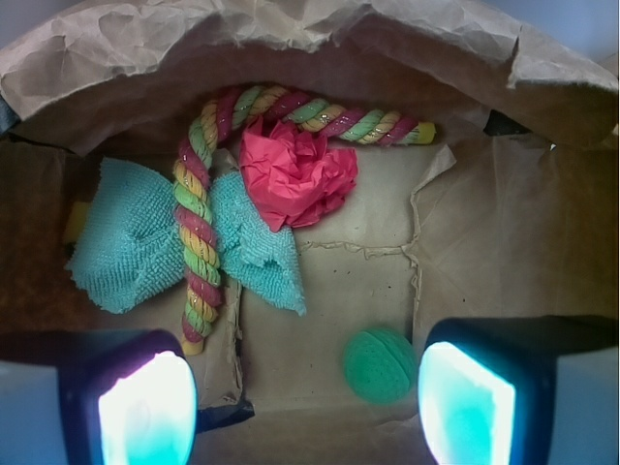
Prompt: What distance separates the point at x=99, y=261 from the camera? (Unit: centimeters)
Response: 15.8

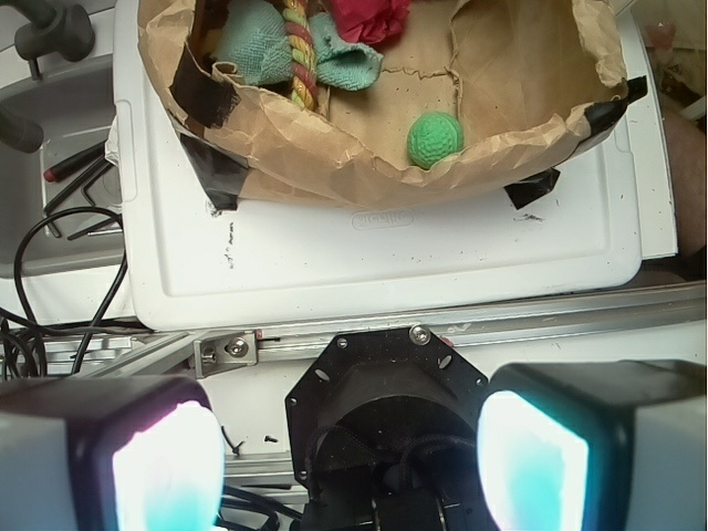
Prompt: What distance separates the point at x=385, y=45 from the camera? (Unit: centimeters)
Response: 27.8

